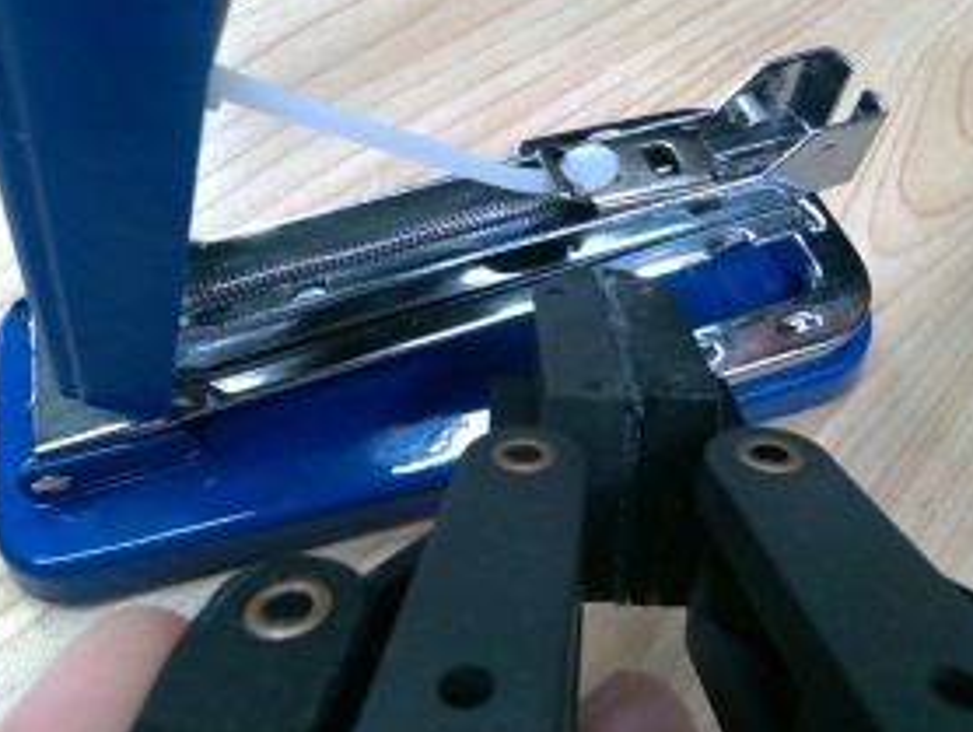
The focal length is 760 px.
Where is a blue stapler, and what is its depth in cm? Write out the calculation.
Position in the image: (246, 380)
Edge pixels: (20, 252), (858, 161)
Apparent size = √((858 - 20)² + (252 - 161)²) = 843 px
Real size ≈ 10.8 cm
Depth = focal length · real size / apparent size = 760 · 10.8 / 843 = 9.7 cm
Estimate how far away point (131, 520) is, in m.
0.097
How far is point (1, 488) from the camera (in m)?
0.098
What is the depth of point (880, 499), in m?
0.118
